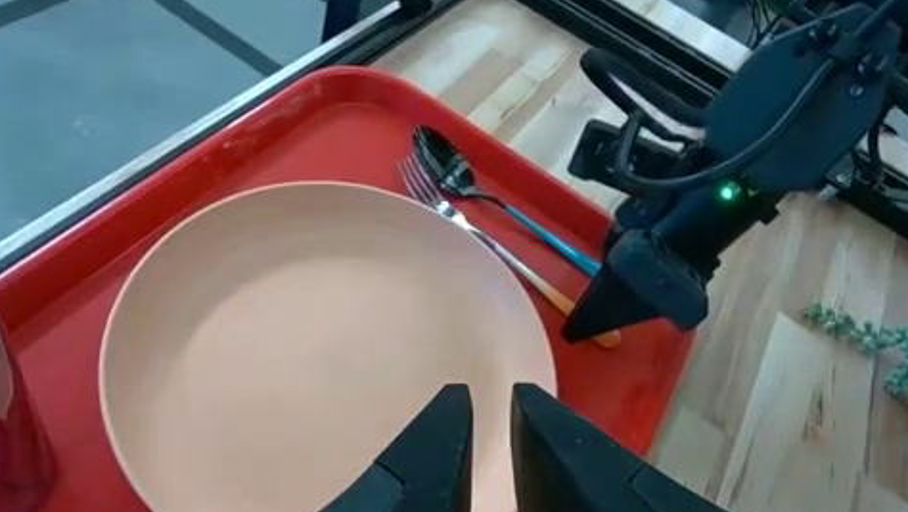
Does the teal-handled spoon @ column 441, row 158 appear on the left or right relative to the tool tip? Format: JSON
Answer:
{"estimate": "left"}
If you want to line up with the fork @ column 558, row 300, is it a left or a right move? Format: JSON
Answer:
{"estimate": "right"}
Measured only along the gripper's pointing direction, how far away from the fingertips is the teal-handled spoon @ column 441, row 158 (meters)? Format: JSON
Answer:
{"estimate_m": 0.390}
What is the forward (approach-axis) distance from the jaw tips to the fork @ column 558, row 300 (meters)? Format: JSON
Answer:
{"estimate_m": 0.329}
